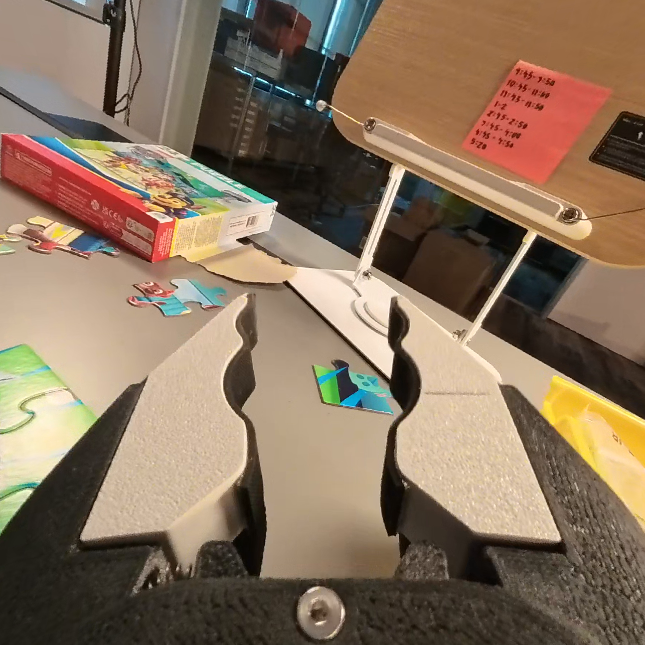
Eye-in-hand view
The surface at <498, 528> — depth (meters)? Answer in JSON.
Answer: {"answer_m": 0.062}
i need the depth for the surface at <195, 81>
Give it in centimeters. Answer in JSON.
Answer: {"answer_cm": 333.0}
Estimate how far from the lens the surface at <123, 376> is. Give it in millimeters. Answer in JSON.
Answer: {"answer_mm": 229}
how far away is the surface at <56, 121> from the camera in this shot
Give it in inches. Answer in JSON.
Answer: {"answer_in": 23.6}
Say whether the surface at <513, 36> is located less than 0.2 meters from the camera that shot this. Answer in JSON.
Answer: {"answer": false}
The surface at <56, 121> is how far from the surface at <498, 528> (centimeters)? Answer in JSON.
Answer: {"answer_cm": 75.4}
